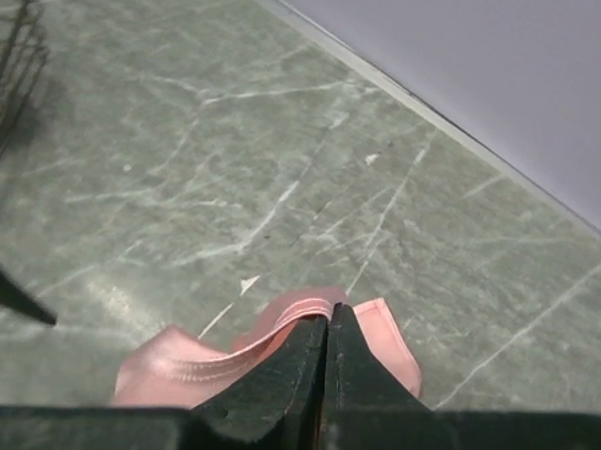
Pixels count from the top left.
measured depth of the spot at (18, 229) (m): 0.518
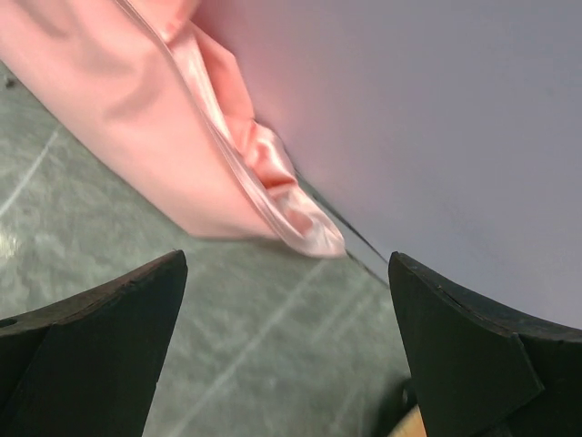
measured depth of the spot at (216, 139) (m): 0.226
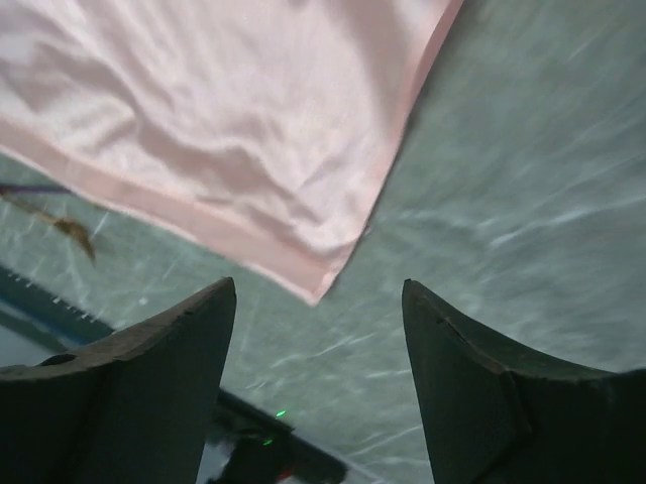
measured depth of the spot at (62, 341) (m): 0.501
